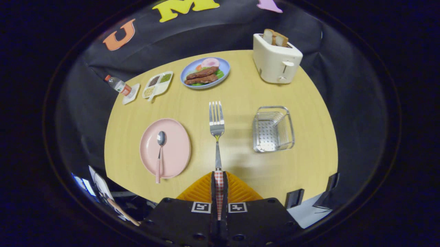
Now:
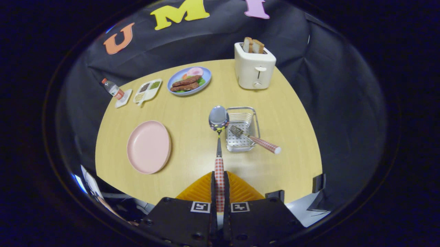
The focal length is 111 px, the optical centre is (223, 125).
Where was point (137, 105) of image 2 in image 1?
[147, 100]
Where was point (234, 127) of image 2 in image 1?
[260, 125]
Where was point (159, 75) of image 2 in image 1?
[169, 67]
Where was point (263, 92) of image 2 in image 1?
[286, 86]
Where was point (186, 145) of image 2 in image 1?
[208, 144]
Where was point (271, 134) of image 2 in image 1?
[296, 132]
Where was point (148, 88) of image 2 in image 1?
[158, 81]
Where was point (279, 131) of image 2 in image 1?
[304, 129]
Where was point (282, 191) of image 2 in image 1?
[302, 190]
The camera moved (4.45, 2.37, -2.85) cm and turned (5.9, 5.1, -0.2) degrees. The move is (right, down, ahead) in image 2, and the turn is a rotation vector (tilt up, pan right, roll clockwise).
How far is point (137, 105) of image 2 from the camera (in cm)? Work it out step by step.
In image 1: (147, 100)
Lens distortion: too large to triangulate
Depth by eye ≈ 42.6 cm
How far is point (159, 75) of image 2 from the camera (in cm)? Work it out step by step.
In image 1: (169, 67)
Lens distortion: too large to triangulate
Depth by eye ≈ 52.9 cm
